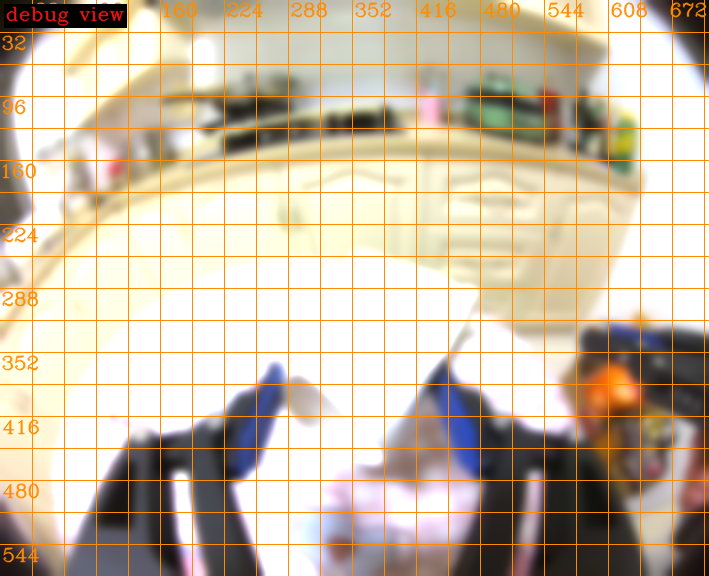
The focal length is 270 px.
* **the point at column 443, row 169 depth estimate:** 63.3 centimeters
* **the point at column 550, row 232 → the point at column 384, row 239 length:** 54.4 centimeters
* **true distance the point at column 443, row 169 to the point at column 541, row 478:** 68.9 centimeters
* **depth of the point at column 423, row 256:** 82.7 centimeters
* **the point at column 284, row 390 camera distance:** 9.9 centimeters
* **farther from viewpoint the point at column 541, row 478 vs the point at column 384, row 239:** The point at column 384, row 239
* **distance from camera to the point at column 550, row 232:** 69.4 centimeters
